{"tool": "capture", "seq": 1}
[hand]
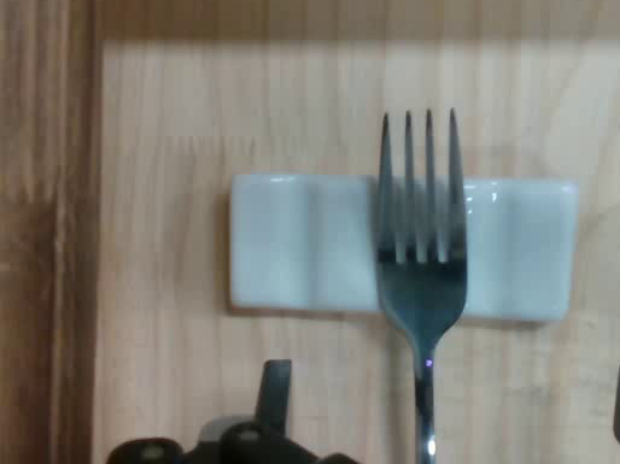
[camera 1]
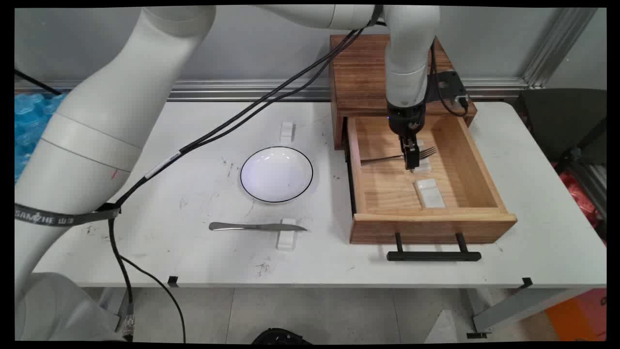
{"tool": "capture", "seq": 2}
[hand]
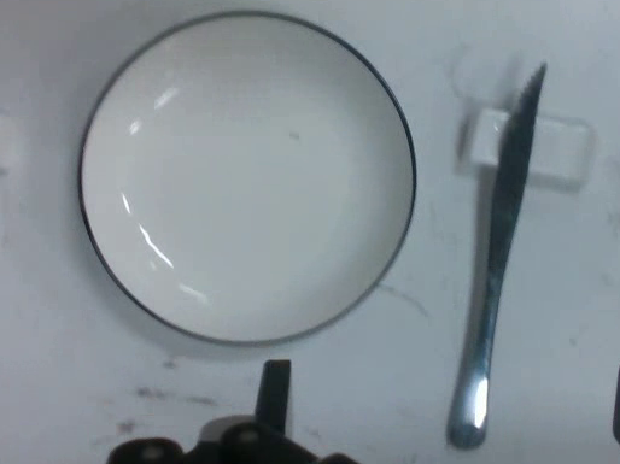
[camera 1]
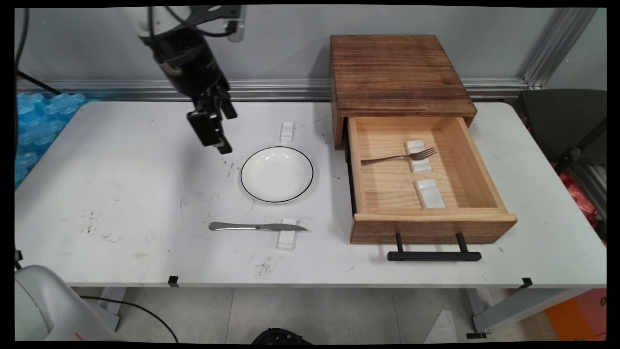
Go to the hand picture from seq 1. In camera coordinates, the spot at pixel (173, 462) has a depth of 11.8 cm.
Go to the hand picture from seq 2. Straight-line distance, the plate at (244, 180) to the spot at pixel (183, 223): 4.3 cm.
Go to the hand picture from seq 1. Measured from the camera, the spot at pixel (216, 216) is 25.7 cm away.
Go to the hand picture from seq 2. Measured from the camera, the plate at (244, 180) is 41.5 cm away.
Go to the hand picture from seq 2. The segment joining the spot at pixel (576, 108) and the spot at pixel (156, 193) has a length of 24.3 cm.
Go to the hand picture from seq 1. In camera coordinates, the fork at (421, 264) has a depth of 22.7 cm.
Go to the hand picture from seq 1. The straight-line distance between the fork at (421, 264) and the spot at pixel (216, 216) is 7.6 cm.
